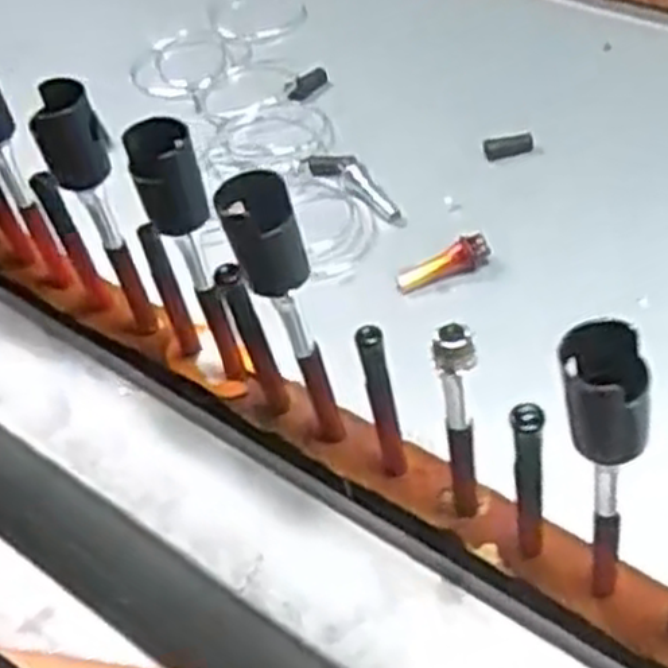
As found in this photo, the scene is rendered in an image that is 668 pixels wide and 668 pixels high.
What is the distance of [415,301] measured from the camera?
2.873 ft

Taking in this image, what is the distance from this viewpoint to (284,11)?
4.096 feet

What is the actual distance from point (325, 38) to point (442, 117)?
0.223 metres

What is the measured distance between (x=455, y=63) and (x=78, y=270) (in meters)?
0.471

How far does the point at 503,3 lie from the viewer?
1.151 meters

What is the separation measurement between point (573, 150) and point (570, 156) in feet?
0.045

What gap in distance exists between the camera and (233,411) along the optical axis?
791 millimetres

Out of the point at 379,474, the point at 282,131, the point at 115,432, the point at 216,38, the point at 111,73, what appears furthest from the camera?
the point at 111,73

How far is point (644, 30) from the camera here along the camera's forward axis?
1.072m

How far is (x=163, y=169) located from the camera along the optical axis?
0.642 meters

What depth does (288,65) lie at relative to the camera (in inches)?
45.22

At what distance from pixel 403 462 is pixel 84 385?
299 mm

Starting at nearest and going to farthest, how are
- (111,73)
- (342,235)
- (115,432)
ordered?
(115,432) < (342,235) < (111,73)

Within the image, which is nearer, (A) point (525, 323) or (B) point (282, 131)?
(A) point (525, 323)

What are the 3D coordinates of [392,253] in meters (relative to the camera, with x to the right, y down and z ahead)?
(0.053, -0.072, 0.914)

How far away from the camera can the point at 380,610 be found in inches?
26.59

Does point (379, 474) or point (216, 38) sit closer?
point (379, 474)

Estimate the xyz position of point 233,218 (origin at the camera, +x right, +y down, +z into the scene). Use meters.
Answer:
(-0.057, -0.067, 0.591)

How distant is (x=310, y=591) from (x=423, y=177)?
1.430 ft

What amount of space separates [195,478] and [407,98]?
489 millimetres

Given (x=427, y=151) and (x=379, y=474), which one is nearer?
(x=379, y=474)

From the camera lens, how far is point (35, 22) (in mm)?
1546

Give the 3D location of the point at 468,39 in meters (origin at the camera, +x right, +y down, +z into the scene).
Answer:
(0.150, -0.331, 1.120)
